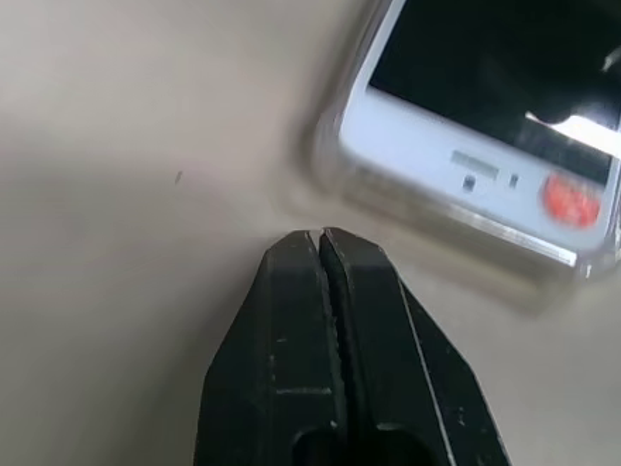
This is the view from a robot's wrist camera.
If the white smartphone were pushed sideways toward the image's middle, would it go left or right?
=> left
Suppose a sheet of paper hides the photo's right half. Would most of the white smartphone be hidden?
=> yes
